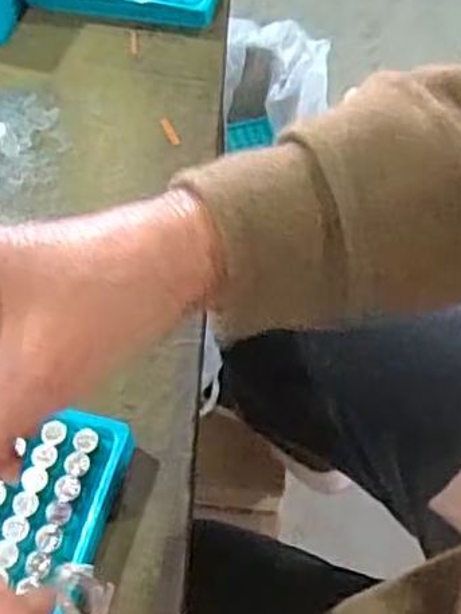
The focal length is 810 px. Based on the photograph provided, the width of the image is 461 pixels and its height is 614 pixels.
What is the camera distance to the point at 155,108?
50.3 centimetres

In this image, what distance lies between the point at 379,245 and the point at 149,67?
0.286 metres

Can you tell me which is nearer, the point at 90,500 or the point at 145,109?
the point at 90,500

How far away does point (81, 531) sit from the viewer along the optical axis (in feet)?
1.147

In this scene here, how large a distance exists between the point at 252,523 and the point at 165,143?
409mm

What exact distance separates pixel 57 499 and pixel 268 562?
216 mm

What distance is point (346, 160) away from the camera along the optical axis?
0.278m

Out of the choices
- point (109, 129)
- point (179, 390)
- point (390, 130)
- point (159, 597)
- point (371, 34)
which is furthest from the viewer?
point (371, 34)

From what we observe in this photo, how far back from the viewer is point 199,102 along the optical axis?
1.651 ft

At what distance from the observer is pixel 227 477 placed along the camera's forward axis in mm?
900

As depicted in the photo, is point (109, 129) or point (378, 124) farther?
point (109, 129)

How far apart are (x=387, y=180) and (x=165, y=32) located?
0.308 metres

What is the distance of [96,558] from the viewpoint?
0.354m

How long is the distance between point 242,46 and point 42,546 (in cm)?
90.1

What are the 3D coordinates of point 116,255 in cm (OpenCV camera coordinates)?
(-3.6, -1.6, 25.0)

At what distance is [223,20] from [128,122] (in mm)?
102

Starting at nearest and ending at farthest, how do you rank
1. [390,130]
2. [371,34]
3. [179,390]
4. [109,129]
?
[390,130] → [179,390] → [109,129] → [371,34]

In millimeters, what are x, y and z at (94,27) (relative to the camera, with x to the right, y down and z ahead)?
(-93, -190, 542)

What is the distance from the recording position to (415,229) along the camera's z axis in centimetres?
29.2

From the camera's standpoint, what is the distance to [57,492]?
350mm

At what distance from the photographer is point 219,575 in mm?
518

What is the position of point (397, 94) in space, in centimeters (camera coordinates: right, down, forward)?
(6.0, -7.7, 29.7)

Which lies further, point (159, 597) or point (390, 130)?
point (159, 597)
